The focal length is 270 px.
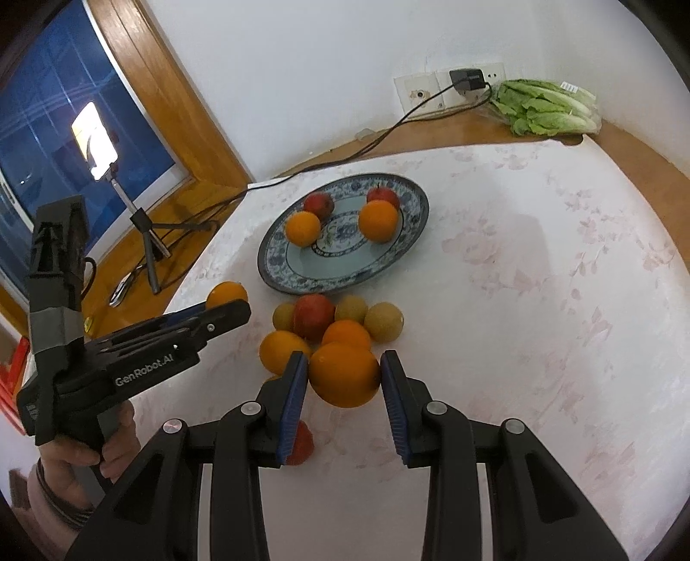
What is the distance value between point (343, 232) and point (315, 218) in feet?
0.102

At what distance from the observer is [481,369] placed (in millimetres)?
138

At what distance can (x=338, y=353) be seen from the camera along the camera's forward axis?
113 millimetres

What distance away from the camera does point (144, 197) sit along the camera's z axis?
50.4cm

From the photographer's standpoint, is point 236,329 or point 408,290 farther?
point 236,329

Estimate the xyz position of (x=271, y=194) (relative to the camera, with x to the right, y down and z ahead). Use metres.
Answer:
(-0.122, -0.157, 0.406)

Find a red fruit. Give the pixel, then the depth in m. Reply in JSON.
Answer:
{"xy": [302, 442], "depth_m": 0.128}

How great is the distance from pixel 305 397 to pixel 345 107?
0.479m

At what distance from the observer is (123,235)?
0.494m

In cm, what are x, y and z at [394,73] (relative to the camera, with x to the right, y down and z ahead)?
(9.0, -40.3, 36.8)

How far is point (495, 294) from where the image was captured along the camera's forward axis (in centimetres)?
16.3

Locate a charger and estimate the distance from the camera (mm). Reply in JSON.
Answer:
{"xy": [466, 80], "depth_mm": 324}

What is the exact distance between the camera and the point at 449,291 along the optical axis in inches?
7.06

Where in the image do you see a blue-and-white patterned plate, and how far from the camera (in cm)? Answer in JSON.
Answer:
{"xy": [410, 225], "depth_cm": 22.4}

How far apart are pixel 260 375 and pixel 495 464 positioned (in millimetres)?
175

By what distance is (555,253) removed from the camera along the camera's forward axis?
0.518 ft

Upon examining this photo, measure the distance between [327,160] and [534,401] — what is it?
0.456 m

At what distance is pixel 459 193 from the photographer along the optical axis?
241 mm

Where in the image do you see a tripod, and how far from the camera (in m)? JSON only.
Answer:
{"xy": [147, 242], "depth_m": 0.377}

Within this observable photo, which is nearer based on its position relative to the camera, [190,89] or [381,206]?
[381,206]

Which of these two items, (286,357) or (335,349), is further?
(286,357)
